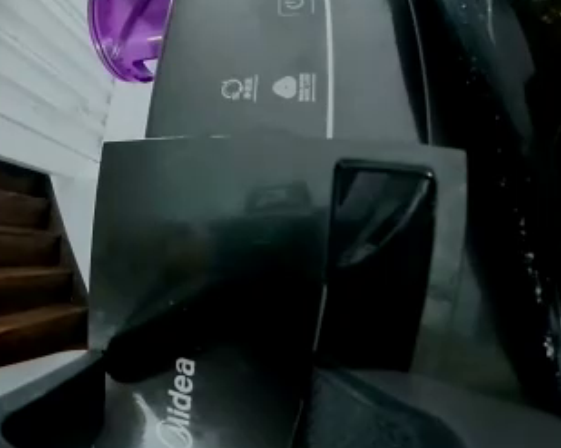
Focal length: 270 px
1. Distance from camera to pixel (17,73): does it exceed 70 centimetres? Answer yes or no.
yes
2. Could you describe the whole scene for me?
A dark, glossy Midea appliance fills most of the view, turned on its side, with small pale symbols on its panel and a black recess in the part nearest the camera. A purple plastic container is at the upper left, with pale walls and brown steps along the left side. Dark gripper fingers reach in from the bottom edge.
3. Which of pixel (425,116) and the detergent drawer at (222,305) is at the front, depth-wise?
the detergent drawer at (222,305)
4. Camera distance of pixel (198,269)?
8.2 centimetres
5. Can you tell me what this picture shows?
It's a sideways close-up of a dark grey Midea appliance, probably a washing machine, with a drawer-like front panel that has a black recess in it.
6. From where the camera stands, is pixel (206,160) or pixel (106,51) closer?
pixel (206,160)
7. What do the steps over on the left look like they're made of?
They appear to be made of dark brown wood.
